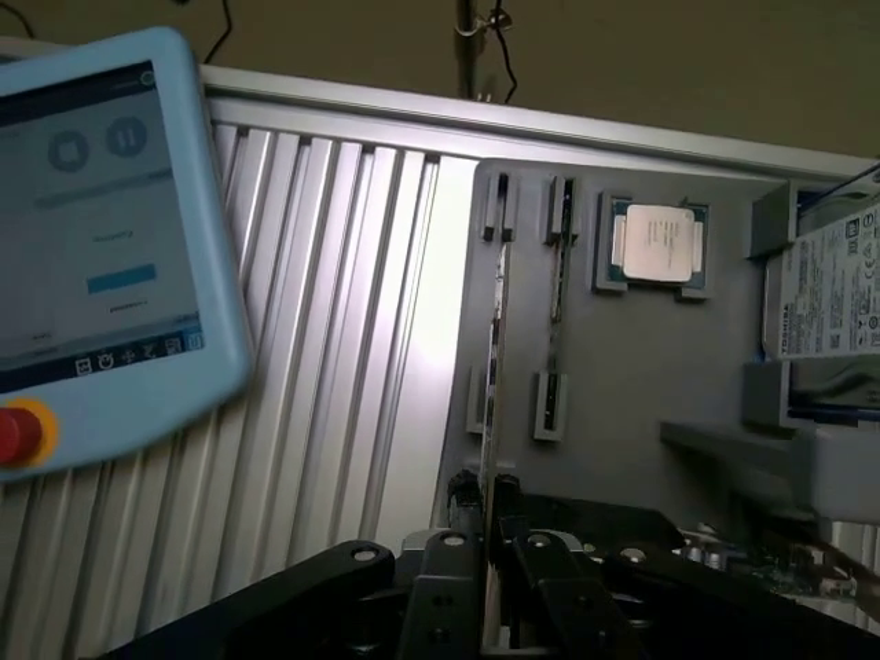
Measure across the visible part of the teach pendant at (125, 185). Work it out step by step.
Physical size ≈ 22.7 cm
Opposite edges: (125, 35), (125, 454)
Apparent size = 454 - 35 = 419 px
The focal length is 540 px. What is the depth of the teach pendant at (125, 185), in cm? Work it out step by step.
Depth = focal length × physical size / apparent size = 540 × 22.7 / 419 = 29.3 cm
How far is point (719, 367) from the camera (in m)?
0.30
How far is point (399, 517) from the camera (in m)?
0.31
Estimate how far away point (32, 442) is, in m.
0.28
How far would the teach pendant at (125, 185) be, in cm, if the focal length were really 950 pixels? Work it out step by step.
Depth = focal length × physical size / apparent size = 950 × 22.7 / 419 = 51.5 cm
